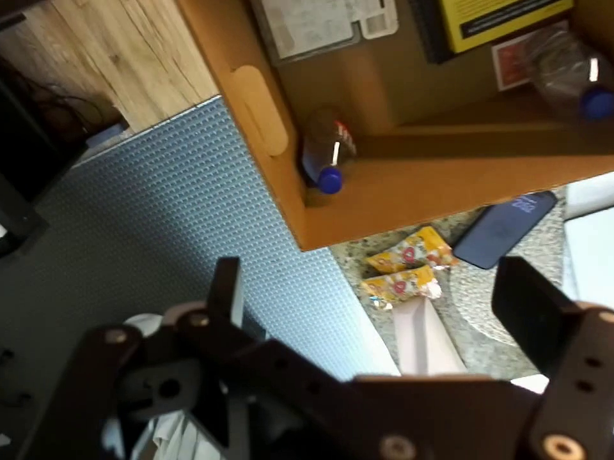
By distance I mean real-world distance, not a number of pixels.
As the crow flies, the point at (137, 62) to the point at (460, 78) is 1.2 m.
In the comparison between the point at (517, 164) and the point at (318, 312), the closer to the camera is the point at (517, 164).
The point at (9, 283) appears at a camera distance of 2.1 m.
